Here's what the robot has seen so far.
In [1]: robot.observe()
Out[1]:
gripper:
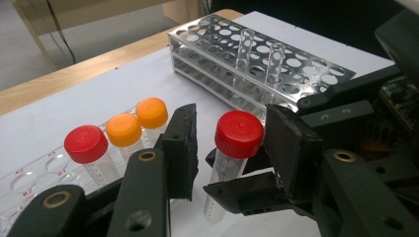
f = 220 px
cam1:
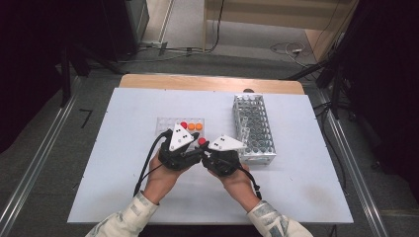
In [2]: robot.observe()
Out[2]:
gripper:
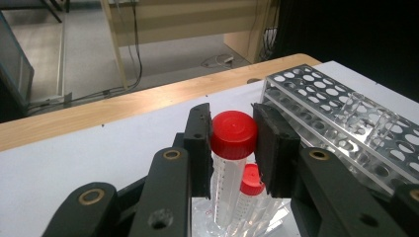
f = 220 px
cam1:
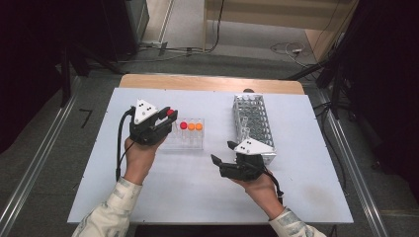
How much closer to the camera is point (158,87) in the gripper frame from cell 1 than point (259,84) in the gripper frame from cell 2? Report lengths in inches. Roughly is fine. 5 inches
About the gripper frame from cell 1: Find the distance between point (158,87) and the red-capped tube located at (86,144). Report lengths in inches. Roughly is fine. 10 inches
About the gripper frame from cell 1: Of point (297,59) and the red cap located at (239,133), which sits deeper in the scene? point (297,59)
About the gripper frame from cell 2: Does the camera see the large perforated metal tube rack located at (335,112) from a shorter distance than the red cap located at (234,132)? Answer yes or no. no
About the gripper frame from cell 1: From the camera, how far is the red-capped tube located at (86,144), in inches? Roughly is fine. 5 inches
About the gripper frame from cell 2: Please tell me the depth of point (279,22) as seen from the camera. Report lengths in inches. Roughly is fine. 56 inches
